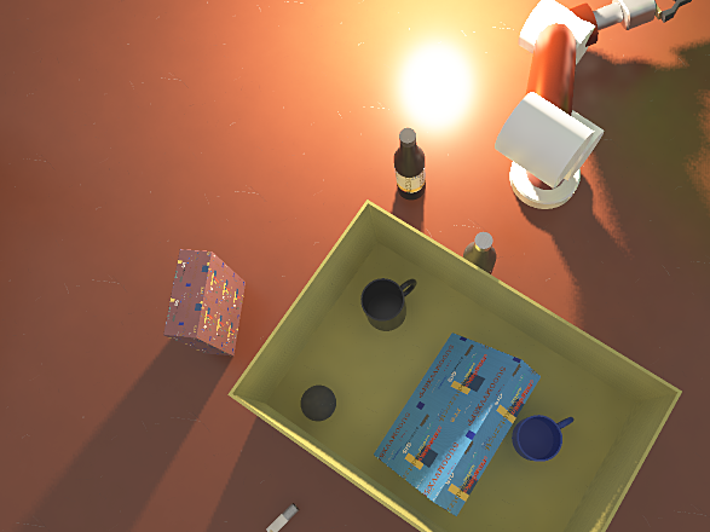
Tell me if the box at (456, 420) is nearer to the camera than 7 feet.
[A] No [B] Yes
B
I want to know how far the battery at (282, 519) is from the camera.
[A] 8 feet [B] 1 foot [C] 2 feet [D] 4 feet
D
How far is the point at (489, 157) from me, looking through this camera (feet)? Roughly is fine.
4 feet
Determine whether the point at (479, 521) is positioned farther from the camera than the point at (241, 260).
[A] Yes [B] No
B
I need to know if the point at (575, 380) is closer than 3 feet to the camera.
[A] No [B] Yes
A
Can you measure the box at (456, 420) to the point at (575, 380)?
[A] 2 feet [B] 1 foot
B
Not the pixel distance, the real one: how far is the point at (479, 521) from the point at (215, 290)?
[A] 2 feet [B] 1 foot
A
